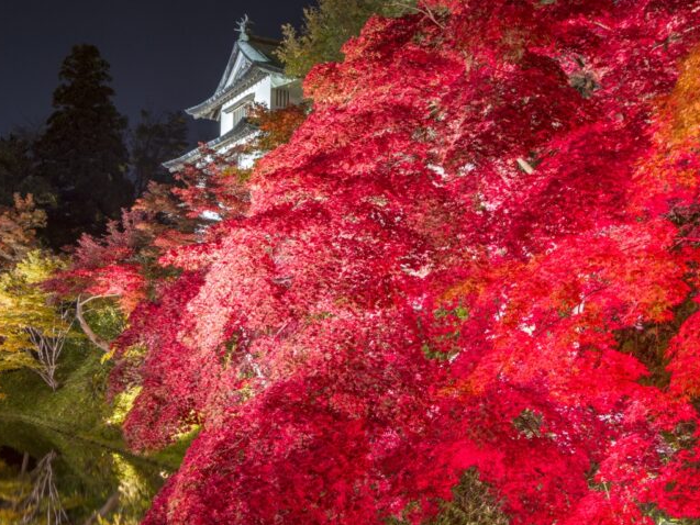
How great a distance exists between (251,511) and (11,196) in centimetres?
2472

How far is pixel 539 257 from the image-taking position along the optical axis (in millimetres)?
5203

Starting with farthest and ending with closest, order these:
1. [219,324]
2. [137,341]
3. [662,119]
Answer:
[137,341] → [219,324] → [662,119]

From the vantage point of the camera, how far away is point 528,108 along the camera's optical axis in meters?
5.37

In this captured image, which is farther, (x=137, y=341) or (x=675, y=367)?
(x=137, y=341)

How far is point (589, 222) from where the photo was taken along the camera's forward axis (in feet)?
16.9

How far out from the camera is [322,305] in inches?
216

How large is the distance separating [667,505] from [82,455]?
46.8 feet

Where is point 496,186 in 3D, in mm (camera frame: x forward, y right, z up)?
(6185, 1430, 747)

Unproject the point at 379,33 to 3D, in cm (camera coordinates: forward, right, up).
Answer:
(712, 33, 259)

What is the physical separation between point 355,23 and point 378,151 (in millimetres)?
10217

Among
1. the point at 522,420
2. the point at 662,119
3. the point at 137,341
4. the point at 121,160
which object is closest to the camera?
the point at 662,119

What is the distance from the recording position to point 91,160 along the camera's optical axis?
109ft

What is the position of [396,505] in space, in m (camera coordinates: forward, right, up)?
(6.59, 0.49, -2.58)

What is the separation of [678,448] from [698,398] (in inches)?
32.8

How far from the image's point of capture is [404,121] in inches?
249

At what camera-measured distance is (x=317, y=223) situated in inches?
215

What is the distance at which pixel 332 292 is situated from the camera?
5.35m

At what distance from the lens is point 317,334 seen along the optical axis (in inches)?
213

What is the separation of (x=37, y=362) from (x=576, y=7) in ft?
63.0

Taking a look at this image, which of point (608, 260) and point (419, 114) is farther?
point (419, 114)

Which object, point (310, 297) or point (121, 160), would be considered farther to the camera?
point (121, 160)

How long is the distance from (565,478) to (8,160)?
2933 centimetres
